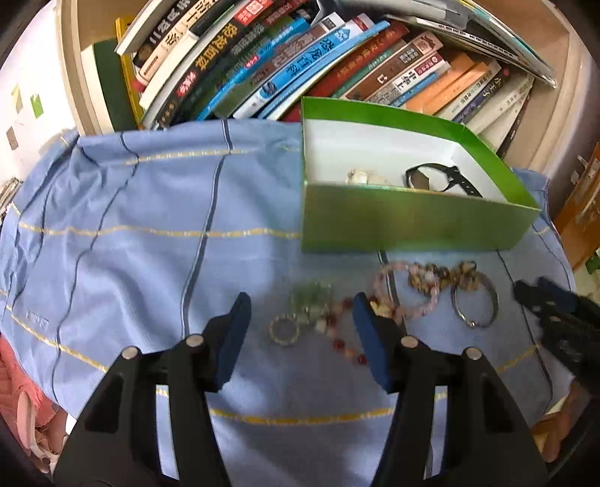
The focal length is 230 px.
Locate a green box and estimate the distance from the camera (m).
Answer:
(412, 221), 0.166 m

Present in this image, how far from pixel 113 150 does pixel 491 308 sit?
53.0cm

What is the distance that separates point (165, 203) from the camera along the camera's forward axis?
234 millimetres

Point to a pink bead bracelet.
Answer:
(409,296)

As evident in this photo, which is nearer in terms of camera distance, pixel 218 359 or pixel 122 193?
pixel 218 359

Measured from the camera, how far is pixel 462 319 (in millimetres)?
157

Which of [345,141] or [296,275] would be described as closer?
[296,275]

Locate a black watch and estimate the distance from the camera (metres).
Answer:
[438, 178], 0.287 metres

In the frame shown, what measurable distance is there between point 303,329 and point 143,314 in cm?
12.9

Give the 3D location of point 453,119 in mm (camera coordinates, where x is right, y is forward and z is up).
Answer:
(257, 283, 199)

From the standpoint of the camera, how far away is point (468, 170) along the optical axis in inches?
11.29

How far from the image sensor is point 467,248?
0.20 m

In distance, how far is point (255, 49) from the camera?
0.21m

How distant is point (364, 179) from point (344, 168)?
0.289ft

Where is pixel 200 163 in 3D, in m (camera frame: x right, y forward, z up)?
(-0.135, 0.278, 0.100)

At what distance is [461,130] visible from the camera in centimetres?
28.1

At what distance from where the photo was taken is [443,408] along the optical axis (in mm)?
111

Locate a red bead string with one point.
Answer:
[344,337]

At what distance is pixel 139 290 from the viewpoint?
0.530 ft

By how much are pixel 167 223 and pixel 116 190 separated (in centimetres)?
14.2

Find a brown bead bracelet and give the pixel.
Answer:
(443, 277)

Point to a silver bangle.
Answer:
(476, 304)

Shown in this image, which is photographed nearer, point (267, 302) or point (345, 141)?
point (267, 302)
